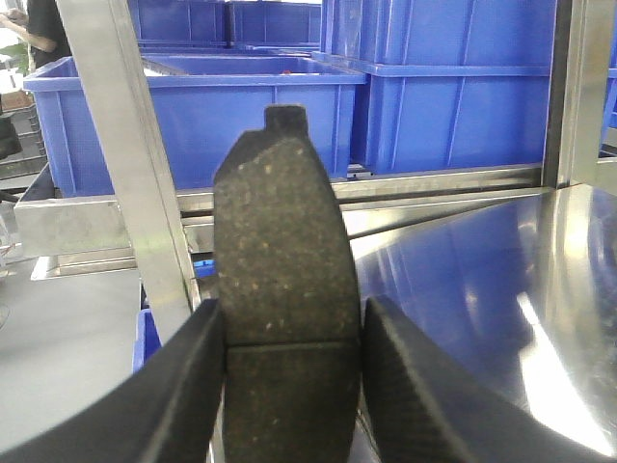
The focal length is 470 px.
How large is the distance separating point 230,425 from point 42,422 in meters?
1.734

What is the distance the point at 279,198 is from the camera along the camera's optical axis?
111 mm

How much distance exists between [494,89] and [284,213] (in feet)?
2.421

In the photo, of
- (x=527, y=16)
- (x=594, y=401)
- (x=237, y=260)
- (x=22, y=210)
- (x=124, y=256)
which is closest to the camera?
(x=237, y=260)

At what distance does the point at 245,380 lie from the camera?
11.3cm

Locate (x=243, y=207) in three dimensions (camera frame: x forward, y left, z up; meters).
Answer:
(0.111, 0.013, 0.000)

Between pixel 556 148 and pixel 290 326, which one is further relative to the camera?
pixel 556 148

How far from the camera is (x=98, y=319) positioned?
6.656 ft

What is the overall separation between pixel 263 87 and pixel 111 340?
1.546m

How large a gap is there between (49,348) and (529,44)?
6.337 ft

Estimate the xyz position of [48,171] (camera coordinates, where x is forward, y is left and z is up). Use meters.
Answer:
(0.716, 0.374, 0.058)

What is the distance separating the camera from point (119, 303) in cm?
212.3

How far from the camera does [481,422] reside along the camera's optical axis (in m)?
0.068

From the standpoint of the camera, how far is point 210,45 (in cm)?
145.0

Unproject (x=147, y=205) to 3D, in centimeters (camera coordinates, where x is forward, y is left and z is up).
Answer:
(56.4, 17.9, 0.5)

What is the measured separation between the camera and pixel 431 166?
0.779 meters

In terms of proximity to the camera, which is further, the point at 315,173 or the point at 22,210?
the point at 22,210

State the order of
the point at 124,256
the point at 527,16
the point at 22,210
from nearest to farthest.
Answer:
the point at 22,210, the point at 124,256, the point at 527,16

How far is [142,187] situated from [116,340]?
5.028 feet

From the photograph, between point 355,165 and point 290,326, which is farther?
point 355,165

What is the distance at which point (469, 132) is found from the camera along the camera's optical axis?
30.43 inches

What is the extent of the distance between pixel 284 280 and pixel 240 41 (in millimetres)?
1481

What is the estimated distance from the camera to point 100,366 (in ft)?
5.748
